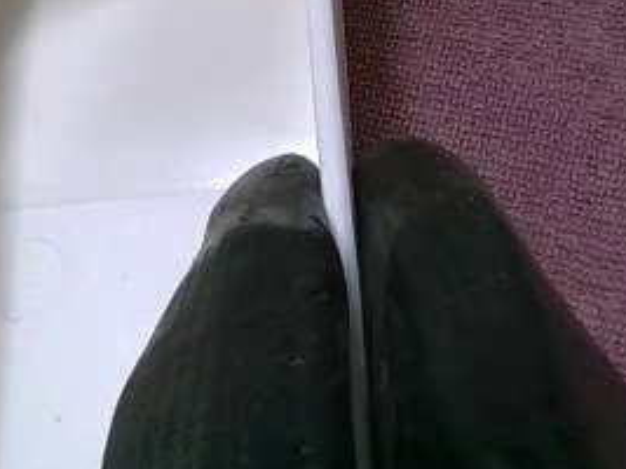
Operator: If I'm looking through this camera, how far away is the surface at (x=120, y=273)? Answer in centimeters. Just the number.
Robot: 13.3
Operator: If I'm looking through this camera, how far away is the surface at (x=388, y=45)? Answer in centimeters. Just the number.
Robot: 14.3
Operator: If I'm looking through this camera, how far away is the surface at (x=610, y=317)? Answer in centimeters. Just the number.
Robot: 12.1
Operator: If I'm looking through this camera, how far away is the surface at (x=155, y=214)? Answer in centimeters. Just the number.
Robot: 13.5
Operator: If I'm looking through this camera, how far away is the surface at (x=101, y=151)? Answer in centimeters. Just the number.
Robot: 14.1
